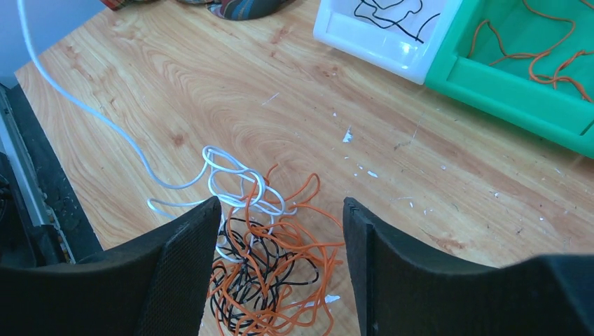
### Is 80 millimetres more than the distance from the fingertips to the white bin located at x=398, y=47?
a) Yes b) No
b

